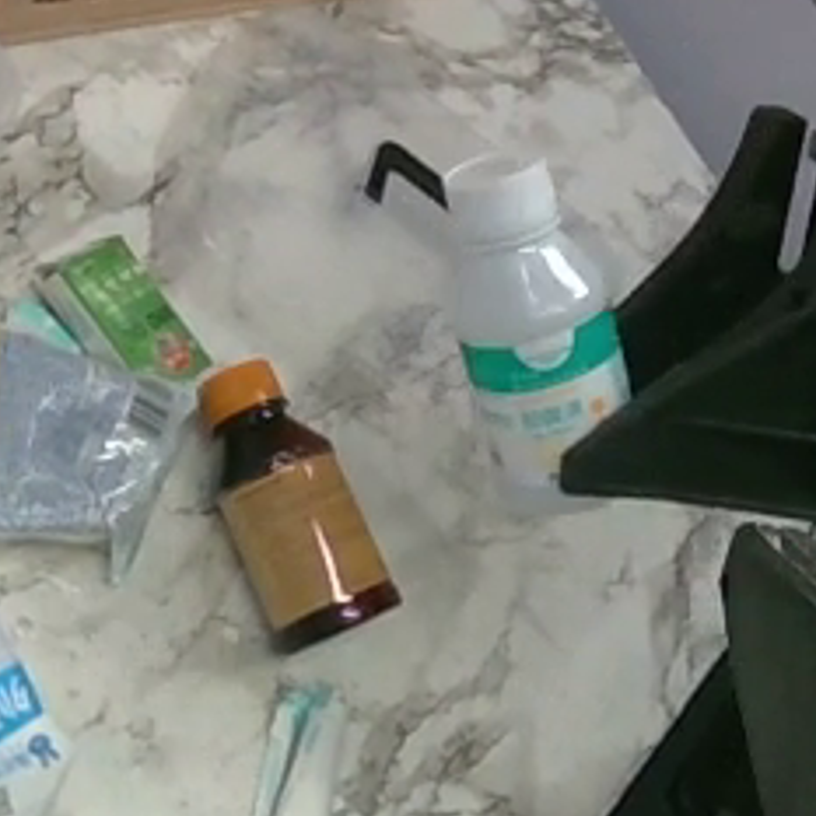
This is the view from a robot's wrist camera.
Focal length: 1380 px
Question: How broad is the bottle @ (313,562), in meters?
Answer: Around 0.041 m, I'd say.

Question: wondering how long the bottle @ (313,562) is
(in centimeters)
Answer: It's about 9.7 cm long.

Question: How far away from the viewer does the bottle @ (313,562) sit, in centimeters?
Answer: The bottle @ (313,562) sits about 45.2 cm away.

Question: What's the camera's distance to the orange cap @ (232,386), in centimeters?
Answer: The depth is 47.3 cm.

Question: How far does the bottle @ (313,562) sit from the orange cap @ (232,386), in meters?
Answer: 0.068 m or so.

